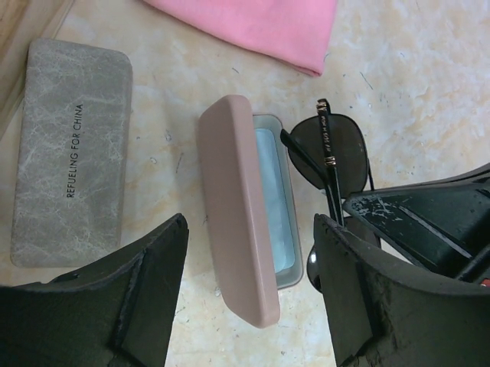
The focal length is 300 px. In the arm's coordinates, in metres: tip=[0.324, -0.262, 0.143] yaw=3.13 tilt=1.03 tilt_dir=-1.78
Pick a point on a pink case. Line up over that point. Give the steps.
Pink case: at (233, 222)
Spot straight below the gripper: (212, 221)
Gap right in the picture ≈ 0.008 m
Gap up in the picture ≈ 0.000 m
Picture right, in the arm's axes = (cos(yaw), sin(yaw)) = (cos(3.13), sin(3.13)) = (-1.000, 0.012)
Picture up, in the arm's axes = (-sin(yaw), cos(yaw)) = (-0.012, -1.000)
Move = gap right × picture right + gap up × picture up = 0.008 × (-1.000, 0.012) + 0.000 × (-0.012, -1.000) = (-0.008, 0.000) m
Target = tip + move = (0.324, -0.262) + (-0.008, 0.000) = (0.316, -0.262) m
Length of the move = √((-0.008)² + 0.000²) = 0.008 m
Lined up before the move (within 0.02 m)? 0.008 < 0.02, so yes
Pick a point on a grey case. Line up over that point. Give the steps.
Grey case: at (73, 153)
Spot straight below the gripper: (212, 221)
Gap right in the picture ≈ -0.104 m
Gap up in the picture ≈ 0.048 m
Picture right, in the arm's axes = (cos(yaw), sin(yaw)) = (cos(3.13), sin(3.13)) = (-1.000, 0.012)
Picture up, in the arm's axes = (-sin(yaw), cos(yaw)) = (-0.012, -1.000)
Move = gap right × picture right + gap up × picture up = -0.104 × (-1.000, 0.012) + 0.048 × (-0.012, -1.000) = (0.103, -0.049) m
Target = tip + move = (0.324, -0.262) + (0.103, -0.049) = (0.427, -0.311) m
Length of the move = √(0.103² + (-0.049)²) = 0.114 m
Lined up before the move (within 0.02 m)? 0.114 ≥ 0.02, so no
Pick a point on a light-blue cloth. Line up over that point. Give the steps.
Light-blue cloth: at (274, 199)
Spot straight below the gripper: (212, 221)
Gap right in the picture ≈ 0.063 m
Gap up in the picture ≈ 0.022 m
Picture right, in the arm's axes = (cos(yaw), sin(yaw)) = (cos(3.13), sin(3.13)) = (-1.000, 0.012)
Picture up, in the arm's axes = (-sin(yaw), cos(yaw)) = (-0.012, -1.000)
Move = gap right × picture right + gap up × picture up = 0.063 × (-1.000, 0.012) + 0.022 × (-0.012, -1.000) = (-0.063, -0.021) m
Target = tip + move = (0.324, -0.262) + (-0.063, -0.021) = (0.261, -0.283) m
Length of the move = √((-0.063)² + (-0.021)²) = 0.066 m
Lined up before the move (within 0.02 m)? 0.066 ≥ 0.02, so no
